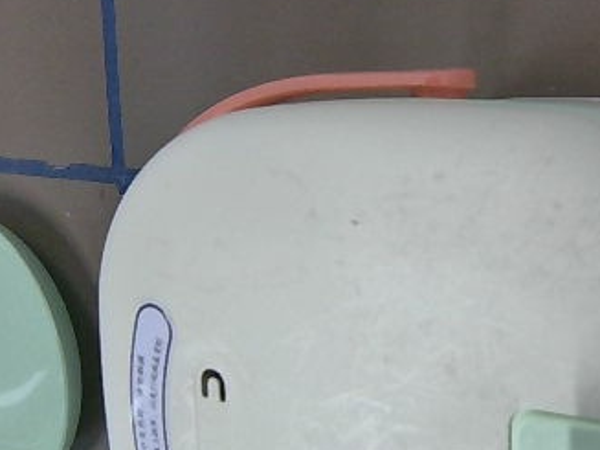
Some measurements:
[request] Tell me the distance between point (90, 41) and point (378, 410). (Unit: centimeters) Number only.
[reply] 37.2
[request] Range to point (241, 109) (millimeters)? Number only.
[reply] 244
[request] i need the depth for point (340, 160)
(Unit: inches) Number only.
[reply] 7.5
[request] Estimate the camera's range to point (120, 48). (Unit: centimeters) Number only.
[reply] 49.0
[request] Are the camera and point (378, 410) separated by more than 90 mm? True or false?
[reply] true
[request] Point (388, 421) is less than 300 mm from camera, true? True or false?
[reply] true
